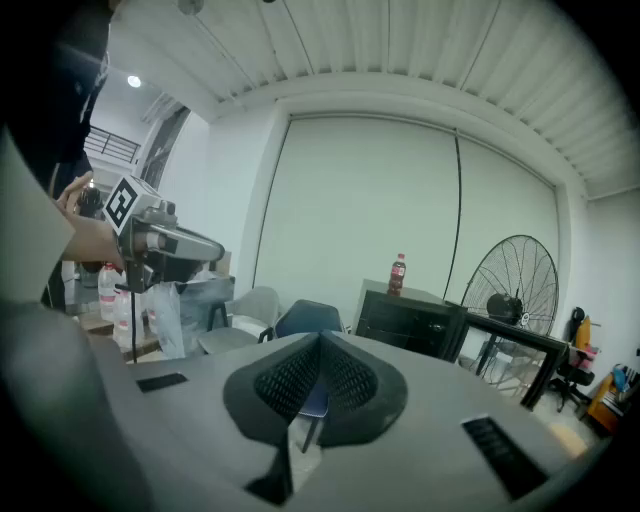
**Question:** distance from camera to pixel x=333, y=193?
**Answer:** 120.6 cm

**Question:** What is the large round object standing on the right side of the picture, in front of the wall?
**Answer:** It is a large fan with a circular wire guard.

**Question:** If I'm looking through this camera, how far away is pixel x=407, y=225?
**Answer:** 107.4 cm

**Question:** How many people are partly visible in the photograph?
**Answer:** One person is partly visible.

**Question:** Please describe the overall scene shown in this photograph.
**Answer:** The photograph shows an indoor room with white walls and a ribbed ceiling, seen through a wide-angle lens with dark gripper fingers in the foreground. Chairs, a dark cabinet and various items are arranged around the room, and a person at the left is beside a handheld device bearing a black-and-white square marker. A large pale panel or blind covers much of the back wall.

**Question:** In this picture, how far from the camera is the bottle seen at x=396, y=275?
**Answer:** 58.5 cm

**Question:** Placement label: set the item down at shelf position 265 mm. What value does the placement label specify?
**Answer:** 265 mm.

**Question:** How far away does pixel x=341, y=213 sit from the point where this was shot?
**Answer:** 119.3 cm

